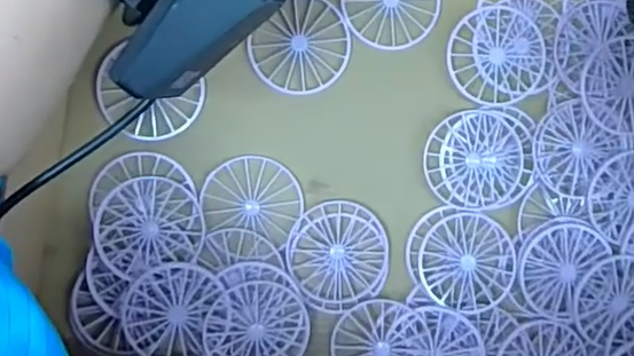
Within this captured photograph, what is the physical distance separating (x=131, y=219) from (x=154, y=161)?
29 mm

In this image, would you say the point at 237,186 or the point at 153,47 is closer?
the point at 153,47

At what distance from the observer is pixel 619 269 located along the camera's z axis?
13.85 inches

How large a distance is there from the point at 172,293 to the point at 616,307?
22.6 cm

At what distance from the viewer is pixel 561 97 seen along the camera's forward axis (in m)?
0.348

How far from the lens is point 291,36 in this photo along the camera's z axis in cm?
33.7

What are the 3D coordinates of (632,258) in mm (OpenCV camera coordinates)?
(164, 42, 352)

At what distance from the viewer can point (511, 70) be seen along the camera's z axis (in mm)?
345

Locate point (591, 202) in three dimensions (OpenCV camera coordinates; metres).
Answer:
(0.143, 0.013, 0.351)

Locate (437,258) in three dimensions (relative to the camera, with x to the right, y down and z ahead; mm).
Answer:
(62, 41, 351)

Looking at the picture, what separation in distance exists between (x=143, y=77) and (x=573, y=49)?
0.225 m

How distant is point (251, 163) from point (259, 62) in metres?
0.050

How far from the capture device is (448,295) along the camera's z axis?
1.143 feet

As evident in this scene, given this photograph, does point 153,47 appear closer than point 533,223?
Yes

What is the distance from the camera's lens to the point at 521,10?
0.341 meters

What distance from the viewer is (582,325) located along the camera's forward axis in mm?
356

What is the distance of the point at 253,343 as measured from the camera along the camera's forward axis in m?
0.342

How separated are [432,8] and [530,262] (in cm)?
14.1

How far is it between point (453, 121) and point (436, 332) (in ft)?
0.351

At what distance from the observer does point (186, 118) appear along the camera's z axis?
0.337 m
